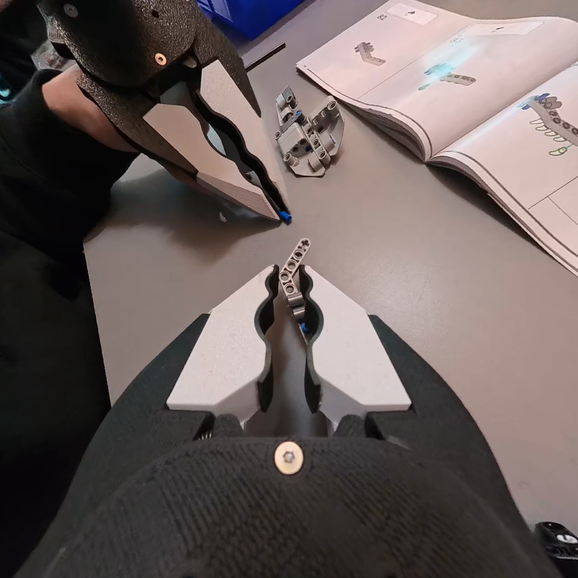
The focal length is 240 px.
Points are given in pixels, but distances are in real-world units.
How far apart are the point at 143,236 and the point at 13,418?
16.0 centimetres

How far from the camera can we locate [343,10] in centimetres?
27.6

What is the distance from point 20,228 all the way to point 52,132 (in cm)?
9.9

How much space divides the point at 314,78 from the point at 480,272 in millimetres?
238

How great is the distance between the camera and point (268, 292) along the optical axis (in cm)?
10.6

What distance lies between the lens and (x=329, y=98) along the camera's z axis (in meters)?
0.189

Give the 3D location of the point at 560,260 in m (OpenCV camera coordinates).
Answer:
(0.144, -0.015, 0.128)

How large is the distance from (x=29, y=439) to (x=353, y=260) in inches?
9.52

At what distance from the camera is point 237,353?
0.078 metres

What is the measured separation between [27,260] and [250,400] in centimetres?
28.3

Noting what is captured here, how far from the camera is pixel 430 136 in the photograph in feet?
0.542

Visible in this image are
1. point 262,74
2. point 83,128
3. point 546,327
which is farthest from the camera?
point 262,74

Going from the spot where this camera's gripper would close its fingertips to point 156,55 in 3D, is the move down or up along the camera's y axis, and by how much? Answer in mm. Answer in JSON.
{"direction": "up", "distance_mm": 121}

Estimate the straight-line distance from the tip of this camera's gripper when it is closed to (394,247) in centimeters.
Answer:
7.0

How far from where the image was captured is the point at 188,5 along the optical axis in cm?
14.4

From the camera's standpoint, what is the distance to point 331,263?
0.550 ft

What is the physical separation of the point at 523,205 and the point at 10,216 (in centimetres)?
40.1

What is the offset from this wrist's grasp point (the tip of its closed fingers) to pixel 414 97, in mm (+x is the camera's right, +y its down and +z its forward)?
(92, -126, 25)

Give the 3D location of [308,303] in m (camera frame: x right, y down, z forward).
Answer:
(0.008, 0.006, 0.104)

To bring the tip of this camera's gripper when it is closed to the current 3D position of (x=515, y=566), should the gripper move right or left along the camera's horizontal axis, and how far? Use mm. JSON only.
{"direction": "right", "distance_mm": 35}

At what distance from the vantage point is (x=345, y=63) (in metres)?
0.236

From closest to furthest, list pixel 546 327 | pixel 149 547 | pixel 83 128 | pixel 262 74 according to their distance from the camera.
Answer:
pixel 149 547 → pixel 546 327 → pixel 83 128 → pixel 262 74

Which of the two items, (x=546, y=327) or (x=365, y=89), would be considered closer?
(x=546, y=327)

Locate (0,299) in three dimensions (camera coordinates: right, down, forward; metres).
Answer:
(-0.227, 0.008, 0.191)

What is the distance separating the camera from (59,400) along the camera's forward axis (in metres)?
0.177

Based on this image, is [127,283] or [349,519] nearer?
[349,519]

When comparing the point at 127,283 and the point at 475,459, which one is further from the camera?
the point at 127,283
